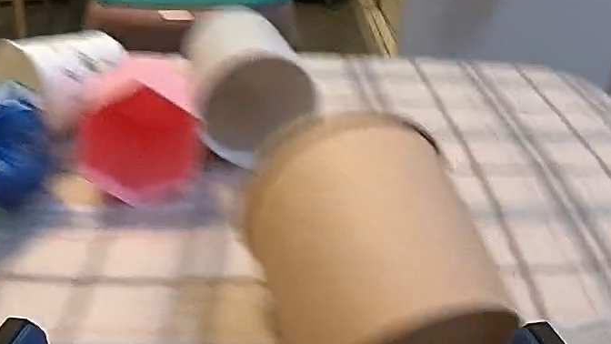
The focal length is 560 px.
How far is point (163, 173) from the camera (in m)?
0.290
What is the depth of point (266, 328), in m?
0.224
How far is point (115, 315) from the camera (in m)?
0.227
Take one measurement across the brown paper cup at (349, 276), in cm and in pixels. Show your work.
True size ≈ 6.9 cm
Edges: (275, 310), (472, 221)
Size in the image = √((472 - 275)² + (310 - 221)²) = 216 px
